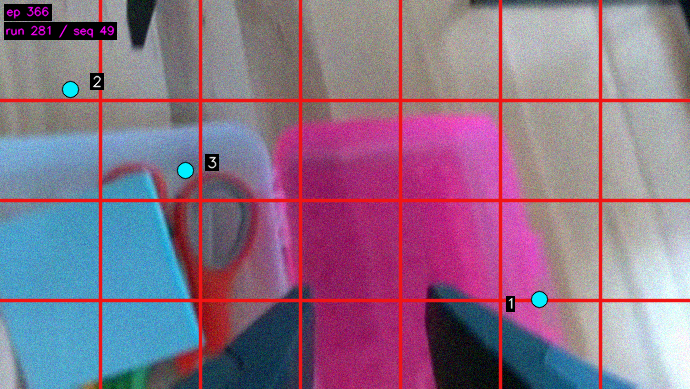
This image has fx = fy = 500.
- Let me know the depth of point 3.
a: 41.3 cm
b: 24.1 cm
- b: 24.1 cm
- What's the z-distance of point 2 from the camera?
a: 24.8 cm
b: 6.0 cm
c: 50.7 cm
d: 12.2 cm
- a: 24.8 cm
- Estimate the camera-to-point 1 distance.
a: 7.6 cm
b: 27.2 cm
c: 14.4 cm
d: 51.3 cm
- b: 27.2 cm
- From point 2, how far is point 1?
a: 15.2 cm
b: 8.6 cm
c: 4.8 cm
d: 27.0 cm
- d: 27.0 cm
